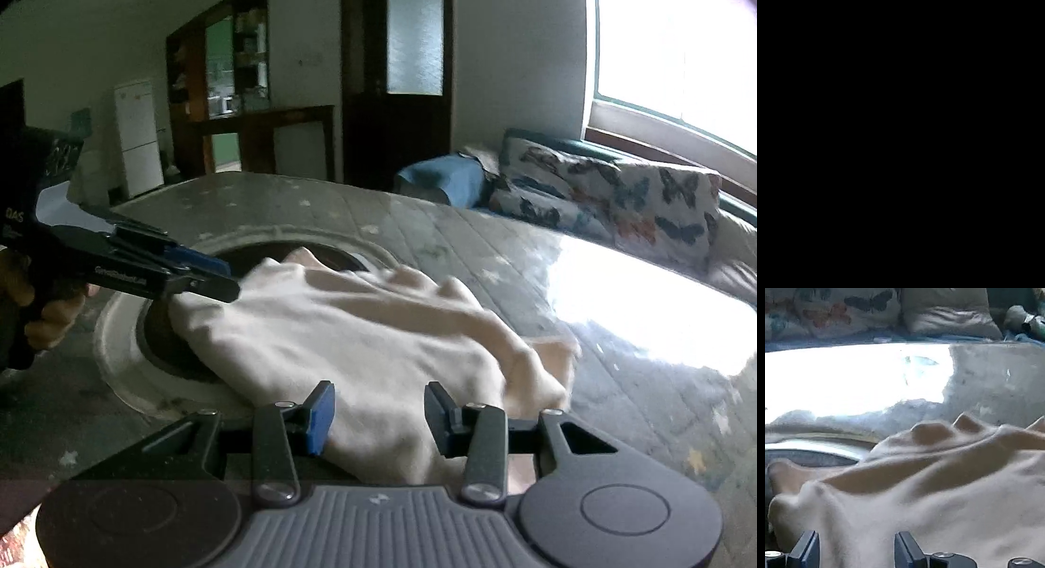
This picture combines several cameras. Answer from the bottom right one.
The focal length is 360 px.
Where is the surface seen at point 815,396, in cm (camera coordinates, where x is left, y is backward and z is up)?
(9.3, -37.1, 3.3)

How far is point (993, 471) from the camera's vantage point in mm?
263

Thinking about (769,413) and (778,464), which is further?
(769,413)

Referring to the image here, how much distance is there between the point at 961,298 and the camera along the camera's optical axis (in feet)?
6.658

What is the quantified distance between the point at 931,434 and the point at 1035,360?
1.379ft

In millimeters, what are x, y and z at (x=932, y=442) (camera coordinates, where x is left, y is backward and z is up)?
(-21, -281, -11)

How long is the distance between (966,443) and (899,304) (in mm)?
1753

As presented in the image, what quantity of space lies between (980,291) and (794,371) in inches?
76.27

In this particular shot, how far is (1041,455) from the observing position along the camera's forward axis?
0.908 feet

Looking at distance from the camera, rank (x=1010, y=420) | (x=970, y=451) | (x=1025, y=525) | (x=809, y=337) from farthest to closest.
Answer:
(x=809, y=337) → (x=1010, y=420) → (x=970, y=451) → (x=1025, y=525)

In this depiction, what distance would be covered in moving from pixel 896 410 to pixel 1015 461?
0.140 m

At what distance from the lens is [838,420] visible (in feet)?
1.100

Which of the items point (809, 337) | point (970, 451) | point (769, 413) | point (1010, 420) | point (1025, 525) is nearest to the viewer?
point (1025, 525)

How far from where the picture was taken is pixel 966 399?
16.60 inches

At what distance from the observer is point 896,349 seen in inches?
21.38

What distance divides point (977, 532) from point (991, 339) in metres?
1.924

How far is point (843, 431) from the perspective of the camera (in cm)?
32.1

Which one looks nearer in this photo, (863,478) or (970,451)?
(863,478)

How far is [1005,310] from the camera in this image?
2339 mm

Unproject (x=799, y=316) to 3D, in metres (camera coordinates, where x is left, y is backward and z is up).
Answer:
(0.483, -1.600, 0.532)

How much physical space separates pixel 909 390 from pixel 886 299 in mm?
1559

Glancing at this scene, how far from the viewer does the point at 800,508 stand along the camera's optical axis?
0.197m

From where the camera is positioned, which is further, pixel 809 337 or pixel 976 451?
pixel 809 337
